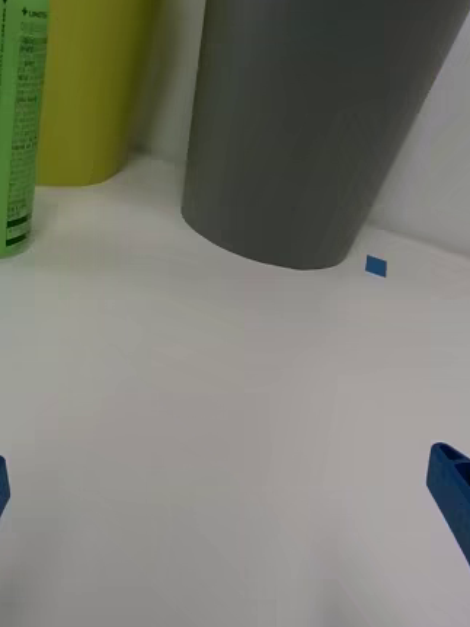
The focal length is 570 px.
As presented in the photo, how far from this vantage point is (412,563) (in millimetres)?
245

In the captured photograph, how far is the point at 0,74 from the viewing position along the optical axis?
297 millimetres

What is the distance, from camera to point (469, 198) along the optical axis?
57.5cm

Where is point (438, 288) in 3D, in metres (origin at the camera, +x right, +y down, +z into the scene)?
(0.179, -0.022, 0.507)

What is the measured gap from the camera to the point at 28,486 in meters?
0.23

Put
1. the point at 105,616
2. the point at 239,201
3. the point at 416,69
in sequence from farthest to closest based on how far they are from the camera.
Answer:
the point at 239,201, the point at 416,69, the point at 105,616

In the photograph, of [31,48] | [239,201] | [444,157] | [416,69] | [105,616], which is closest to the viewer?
[105,616]

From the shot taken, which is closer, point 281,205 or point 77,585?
point 77,585

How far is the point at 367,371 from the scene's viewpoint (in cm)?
36.2

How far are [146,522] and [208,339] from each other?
0.14m

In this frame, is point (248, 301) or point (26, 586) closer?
point (26, 586)

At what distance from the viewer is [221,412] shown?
29.4 centimetres

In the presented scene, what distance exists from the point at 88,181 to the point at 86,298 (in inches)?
7.48

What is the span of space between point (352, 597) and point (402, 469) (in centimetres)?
8.6

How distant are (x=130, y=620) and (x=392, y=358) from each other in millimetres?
248

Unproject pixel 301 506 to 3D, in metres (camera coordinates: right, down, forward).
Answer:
(0.030, 0.086, 0.256)

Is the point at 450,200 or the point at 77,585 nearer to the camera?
the point at 77,585

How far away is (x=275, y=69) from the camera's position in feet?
1.25

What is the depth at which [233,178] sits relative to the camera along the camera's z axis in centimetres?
43.2

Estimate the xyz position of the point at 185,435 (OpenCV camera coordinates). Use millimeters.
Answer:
(-24, 58, 274)

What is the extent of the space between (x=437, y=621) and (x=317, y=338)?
0.19 meters

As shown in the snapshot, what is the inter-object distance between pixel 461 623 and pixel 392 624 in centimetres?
3.1

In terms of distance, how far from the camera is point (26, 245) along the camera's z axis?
387mm
